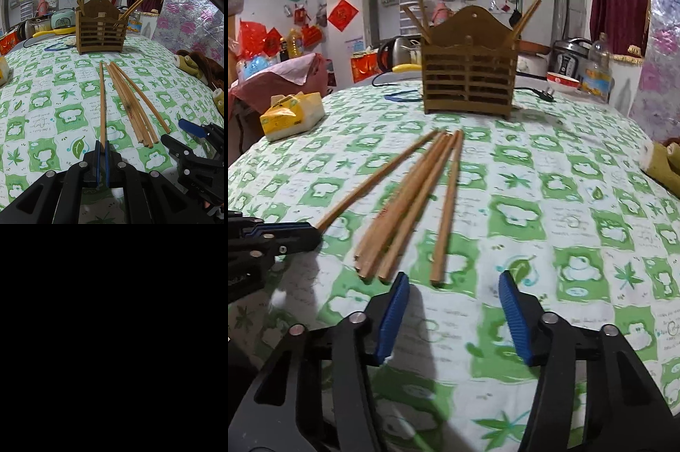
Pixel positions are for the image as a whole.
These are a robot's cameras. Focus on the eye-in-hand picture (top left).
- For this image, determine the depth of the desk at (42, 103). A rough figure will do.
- 14 centimeters
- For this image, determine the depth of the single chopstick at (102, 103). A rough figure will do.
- 16 centimeters
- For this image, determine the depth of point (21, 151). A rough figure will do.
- 9 centimeters
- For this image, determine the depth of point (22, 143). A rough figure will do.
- 10 centimeters
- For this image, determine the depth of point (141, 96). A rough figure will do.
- 19 centimeters
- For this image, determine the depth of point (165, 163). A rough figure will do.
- 12 centimeters
